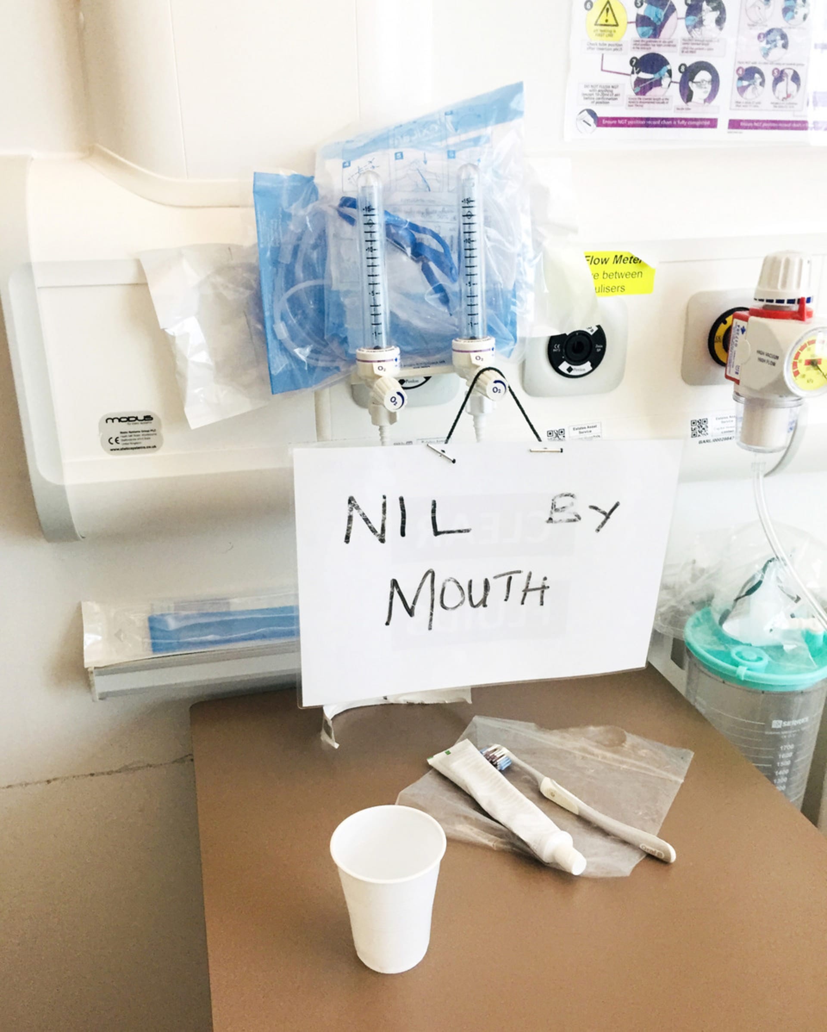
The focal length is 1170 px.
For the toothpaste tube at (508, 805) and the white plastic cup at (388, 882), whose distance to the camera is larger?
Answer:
The toothpaste tube.
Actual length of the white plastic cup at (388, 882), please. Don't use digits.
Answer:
Ten centimetres.
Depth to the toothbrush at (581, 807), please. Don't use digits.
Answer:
Eighty centimetres.
